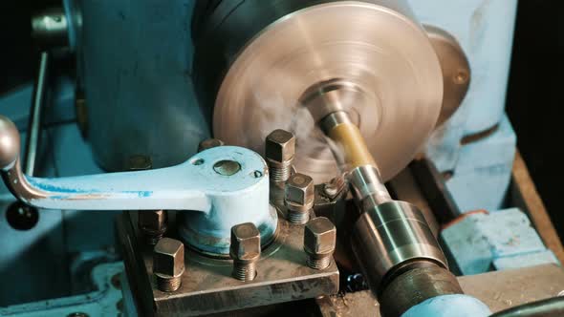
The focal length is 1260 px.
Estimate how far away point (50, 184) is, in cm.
89.1
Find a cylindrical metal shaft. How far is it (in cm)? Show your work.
Position in the image: (36, 116)
Edge pixels: (28, 174), (45, 52)
Size in pixels = √((45 − 28)² + (174 − 52)²) = 123 px
Real size ≈ 12.2 cm
Depth = focal length × real size / size in pixels = 1260 × 12.2 / 123 = 125.0 cm
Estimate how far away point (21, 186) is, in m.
0.874
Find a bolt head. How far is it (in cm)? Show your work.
Position in the image: (245, 242)
Edge pixels: (245, 222), (245, 260)
Size in pixels = 260 − 222 = 38 px
Real size ≈ 2.7 cm
Depth = focal length × real size / size in pixels = 1260 × 2.7 / 38 = 89.5 cm
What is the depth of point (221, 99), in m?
1.053
